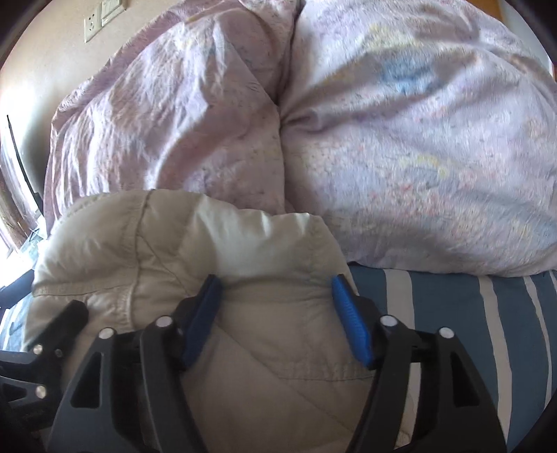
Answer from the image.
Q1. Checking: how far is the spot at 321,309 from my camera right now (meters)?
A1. It's 0.113 meters away.

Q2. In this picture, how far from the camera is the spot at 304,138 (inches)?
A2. 7.6 inches from the camera.

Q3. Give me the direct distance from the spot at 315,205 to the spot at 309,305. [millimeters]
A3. The distance is about 102 millimeters.

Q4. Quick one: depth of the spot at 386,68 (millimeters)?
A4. 126 millimeters, roughly.

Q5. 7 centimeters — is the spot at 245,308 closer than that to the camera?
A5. No.

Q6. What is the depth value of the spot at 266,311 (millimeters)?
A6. Its depth is about 110 millimeters.

